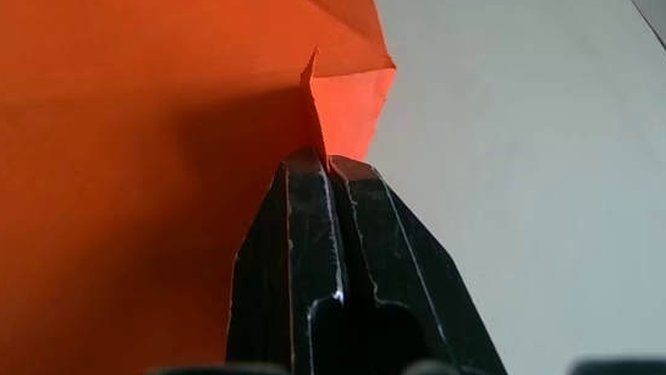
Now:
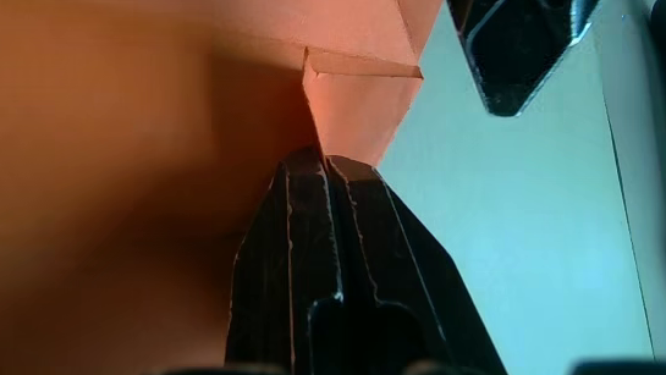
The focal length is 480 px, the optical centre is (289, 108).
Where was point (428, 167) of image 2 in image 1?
[438, 152]
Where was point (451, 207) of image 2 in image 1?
[479, 180]
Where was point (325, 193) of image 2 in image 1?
on the gripper
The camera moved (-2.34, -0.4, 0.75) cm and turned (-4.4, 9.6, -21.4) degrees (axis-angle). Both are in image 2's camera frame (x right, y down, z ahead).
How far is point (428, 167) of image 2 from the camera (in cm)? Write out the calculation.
In image 1: (438, 152)
Lens distortion: small
With the camera's turn undone = (438, 152) rotated by (4.4, -9.6, 21.4) degrees = (336, 150)
Shift in x = 336 − 428 = -92 px
Pixels from centre = 336 − 289 = 47 px
Depth = (focal length × move right − pixels from centre × move ahead) / shift = (480 × (-2.34) − 47 × 0.75) / (-92) = (-1123.2 − 35.25) / (-92) = -1158.45 / (-92) = 12.6 cm
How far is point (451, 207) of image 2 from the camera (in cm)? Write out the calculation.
In image 1: (479, 180)
Lens distortion: small
With the camera's turn undone = (479, 180) rotated by (4.4, -9.6, 21.4) degrees = (361, 187)
Shift in x = 361 − 451 = -90 px
Pixels from centre = 361 − 289 = 72 px
Depth = (focal length × move right − pixels from centre × move ahead) / shift = (480 × (-2.34) − 72 × 0.75) / (-90) = (-1123.2 − 54) / (-90) = -1177.2 / (-90) = 13.1 cm
